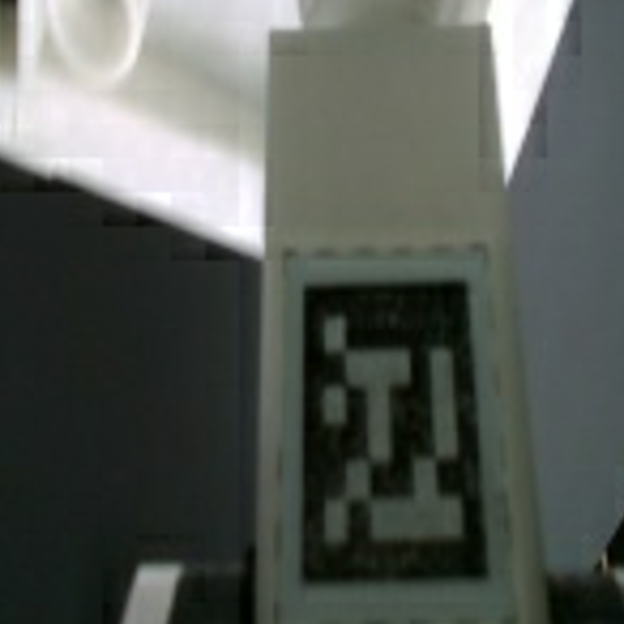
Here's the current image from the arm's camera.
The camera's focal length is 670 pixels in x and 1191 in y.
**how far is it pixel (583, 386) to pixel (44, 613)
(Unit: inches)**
about 13.3 in

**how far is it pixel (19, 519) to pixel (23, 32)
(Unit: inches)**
about 8.5 in

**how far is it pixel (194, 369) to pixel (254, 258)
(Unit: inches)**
about 2.2 in

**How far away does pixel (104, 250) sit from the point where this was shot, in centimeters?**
about 32.4 cm

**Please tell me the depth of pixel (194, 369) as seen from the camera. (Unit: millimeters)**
about 355 mm

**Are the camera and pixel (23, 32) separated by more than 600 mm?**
no

